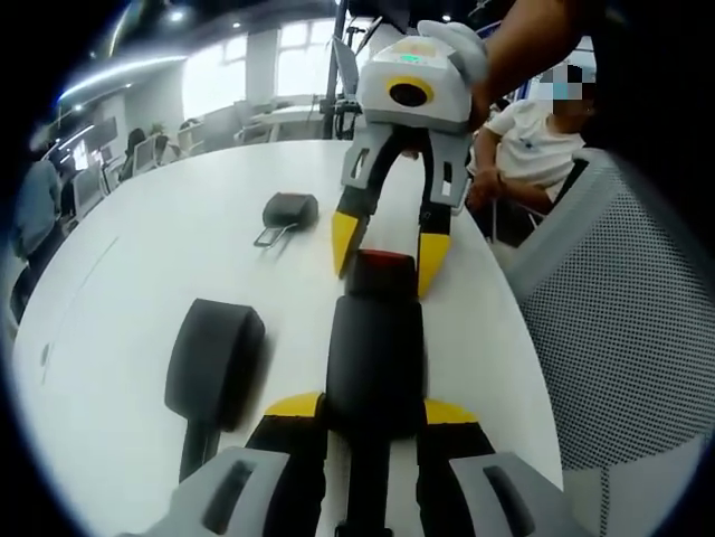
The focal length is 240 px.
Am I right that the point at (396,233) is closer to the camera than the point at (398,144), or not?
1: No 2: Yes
1
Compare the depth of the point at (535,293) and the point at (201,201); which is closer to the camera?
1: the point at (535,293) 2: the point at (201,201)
1
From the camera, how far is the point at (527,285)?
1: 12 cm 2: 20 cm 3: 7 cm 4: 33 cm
2
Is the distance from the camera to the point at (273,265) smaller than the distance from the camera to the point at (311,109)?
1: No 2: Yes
2
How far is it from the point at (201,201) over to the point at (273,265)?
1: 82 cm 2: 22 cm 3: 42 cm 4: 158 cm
2
